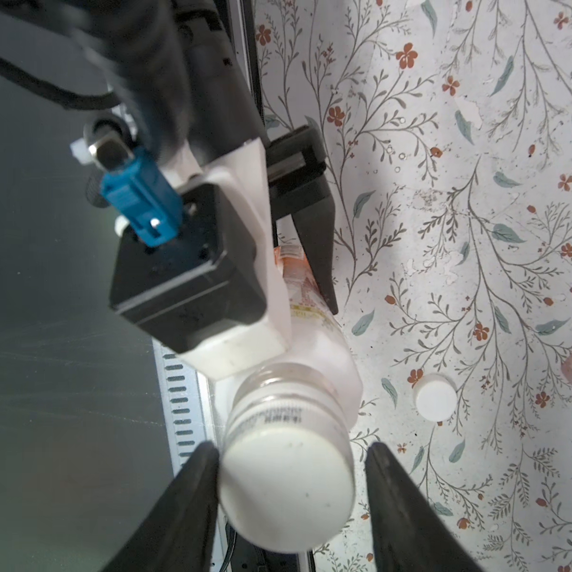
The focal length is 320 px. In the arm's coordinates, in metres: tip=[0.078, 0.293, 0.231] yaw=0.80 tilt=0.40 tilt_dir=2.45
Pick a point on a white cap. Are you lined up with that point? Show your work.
White cap: pixel (287, 489)
Going straight down, the gripper lands at: (294, 462)
Gap right in the picture ~ -0.001 m
Gap up in the picture ~ -0.001 m
Picture right, in the arm's axes = (cos(yaw), sin(yaw)) = (cos(0.80), sin(0.80)) = (0.697, 0.717)
Picture up, in the arm's axes = (-sin(yaw), cos(yaw)) = (-0.717, 0.697)
Move = gap right * picture right + gap up * picture up = -0.001 * (0.697, 0.717) + (-0.001) * (-0.717, 0.697) = (0.000, -0.001) m
Goal = tip + move = (0.078, 0.293) + (0.000, -0.001) = (0.078, 0.292) m
Distance to move = sqrt(0.000**2 + (-0.001)**2) = 0.001 m
Lined up (within 0.02 m)? 0.001 < 0.02, so yes
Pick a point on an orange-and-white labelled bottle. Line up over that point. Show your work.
Orange-and-white labelled bottle: pixel (327, 354)
Going straight down, the gripper lands at: (294, 462)
Gap right in the picture ~ 0.011 m
Gap up in the picture ~ 0.025 m
Picture right, in the arm's axes = (cos(yaw), sin(yaw)) = (cos(0.80), sin(0.80)) = (0.697, 0.717)
Picture up, in the arm's axes = (-sin(yaw), cos(yaw)) = (-0.717, 0.697)
Move = gap right * picture right + gap up * picture up = 0.011 * (0.697, 0.717) + 0.025 * (-0.717, 0.697) = (-0.010, 0.025) m
Goal = tip + move = (0.078, 0.293) + (-0.010, 0.025) = (0.068, 0.318) m
Distance to move = sqrt((-0.010)**2 + 0.025**2) = 0.027 m
Lined up before moving (within 0.02 m)? 0.027 >= 0.02, so no
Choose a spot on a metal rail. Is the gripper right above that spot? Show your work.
Metal rail: pixel (180, 395)
Going straight down, the gripper lands at: (294, 462)
Gap right in the picture ~ -0.124 m
Gap up in the picture ~ -0.075 m, after correcting for the viewing angle (in raw pixels, the point is above the landing spot)
Picture right, in the arm's axes = (cos(yaw), sin(yaw)) = (cos(0.80), sin(0.80)) = (0.697, 0.717)
Picture up, in the arm's axes = (-sin(yaw), cos(yaw)) = (-0.717, 0.697)
Move = gap right * picture right + gap up * picture up = -0.124 * (0.697, 0.717) + (-0.075) * (-0.717, 0.697) = (-0.033, -0.141) m
Goal = tip + move = (0.078, 0.293) + (-0.033, -0.141) = (0.045, 0.152) m
Distance to move = sqrt((-0.033)**2 + (-0.141)**2) = 0.145 m
Lined up (within 0.02 m)? 0.145 >= 0.02, so no
